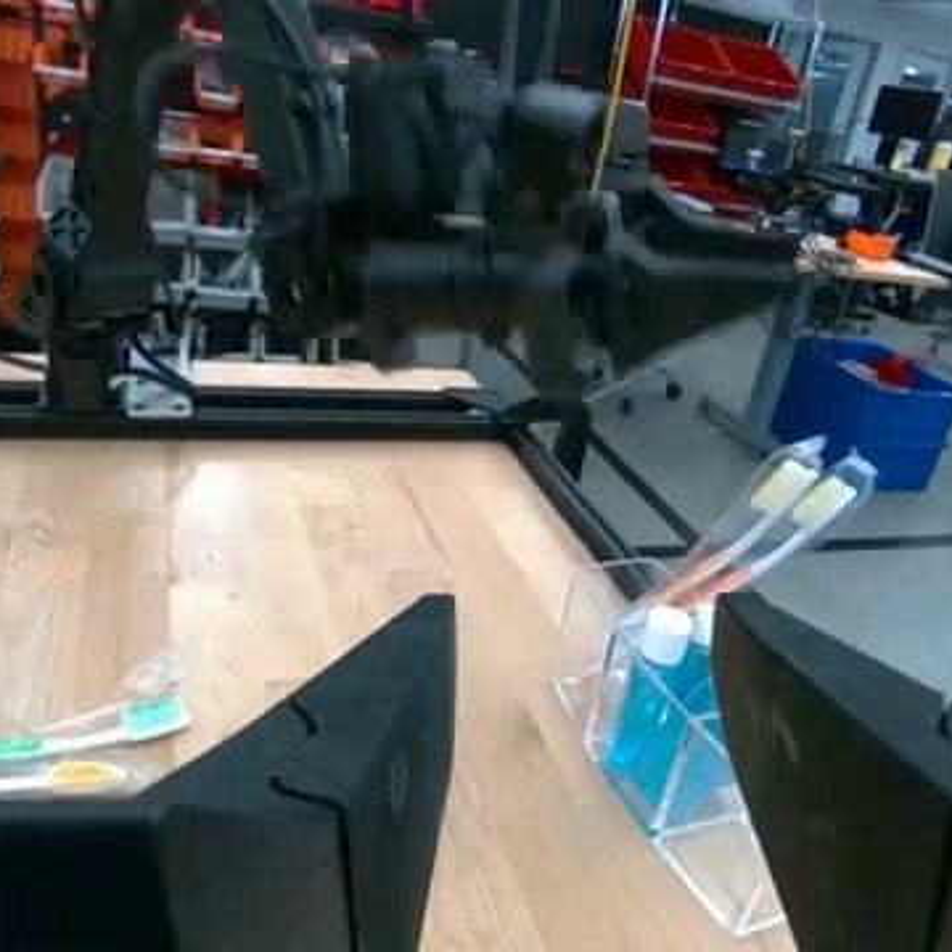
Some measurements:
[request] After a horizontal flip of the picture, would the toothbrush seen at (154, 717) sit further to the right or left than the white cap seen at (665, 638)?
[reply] right
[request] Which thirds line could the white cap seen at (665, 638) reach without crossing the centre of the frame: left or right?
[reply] right
